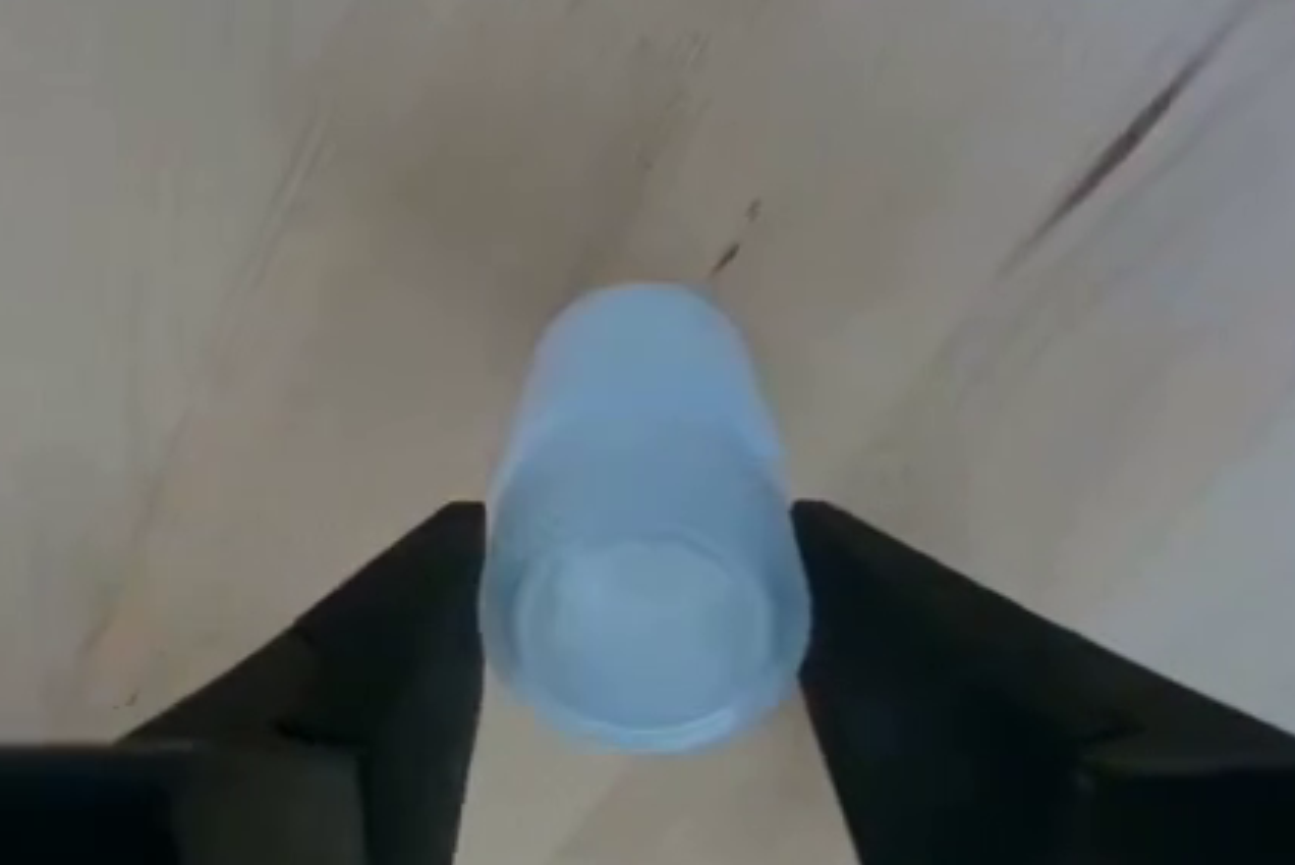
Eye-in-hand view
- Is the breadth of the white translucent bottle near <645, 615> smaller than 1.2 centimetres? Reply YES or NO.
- NO
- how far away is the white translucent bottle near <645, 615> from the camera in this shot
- 8.8 centimetres
